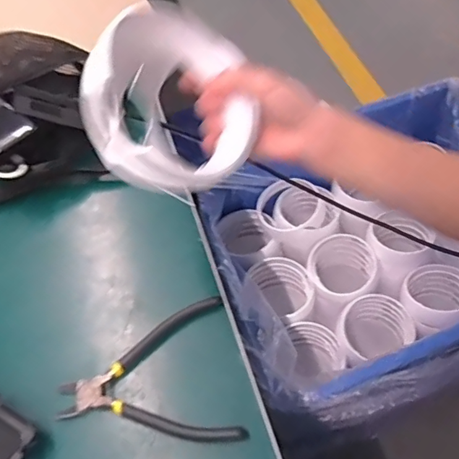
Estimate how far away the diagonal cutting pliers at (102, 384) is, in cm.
38.5
